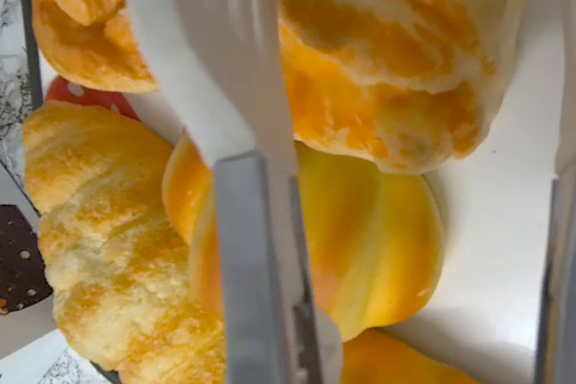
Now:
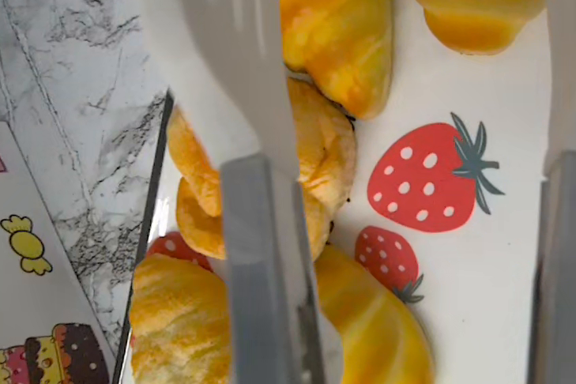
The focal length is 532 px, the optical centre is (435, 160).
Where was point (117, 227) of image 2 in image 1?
[14, 75]
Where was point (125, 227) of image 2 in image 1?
[22, 73]
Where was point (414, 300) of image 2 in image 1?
hidden
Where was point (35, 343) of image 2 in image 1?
out of view
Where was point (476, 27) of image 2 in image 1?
out of view
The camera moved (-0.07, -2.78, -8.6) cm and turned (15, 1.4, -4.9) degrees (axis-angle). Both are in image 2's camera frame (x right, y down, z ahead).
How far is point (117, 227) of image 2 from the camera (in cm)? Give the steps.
In image 1: (14, 75)
Lens distortion: small
With the camera's turn undone = (14, 75) rotated by (-15, -1.4, 4.9) degrees = (2, 178)
Disparity in x = 2 - 117 = -115 px
Pixels from centre = 2 - 435 = -433 px
Depth = (focal length × move right - pixels from centre × move ahead) / disparity = (532 × (-0.07) - (-433) × (-8.6)) / (-115) = (-37.24 - 3723.8) / (-115) = -3761.04 / (-115) = 32.7 cm
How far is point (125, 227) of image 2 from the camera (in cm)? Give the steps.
In image 1: (22, 73)
Lens distortion: small
With the camera's turn undone = (22, 73) rotated by (-15, -1.4, 4.9) degrees = (11, 177)
Disparity in x = 11 - 125 = -114 px
Pixels from centre = 11 - 435 = -424 px
Depth = (focal length × move right - pixels from centre × move ahead) / disparity = (532 × (-0.07) - (-424) × (-8.6)) / (-114) = (-37.24 - 3646.4) / (-114) = -3683.64 / (-114) = 32.3 cm
